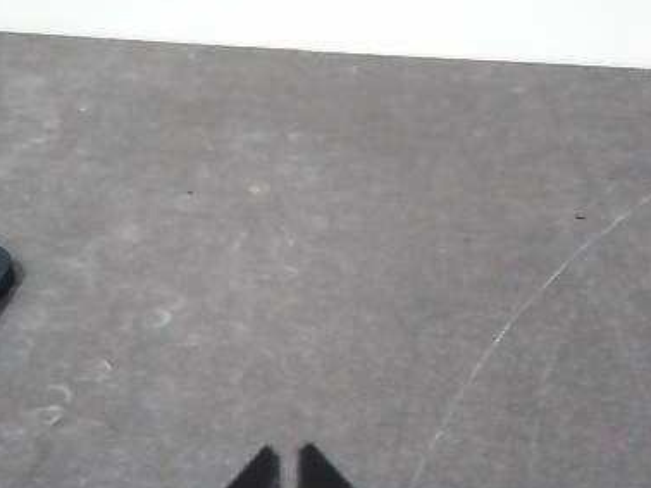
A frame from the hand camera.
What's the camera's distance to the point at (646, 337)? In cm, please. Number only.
35.7
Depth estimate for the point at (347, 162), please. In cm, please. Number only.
49.9
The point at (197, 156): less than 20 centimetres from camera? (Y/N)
N
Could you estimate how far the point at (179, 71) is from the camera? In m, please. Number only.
0.627
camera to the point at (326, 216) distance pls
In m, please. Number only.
0.435
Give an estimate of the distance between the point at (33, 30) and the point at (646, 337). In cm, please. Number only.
56.4
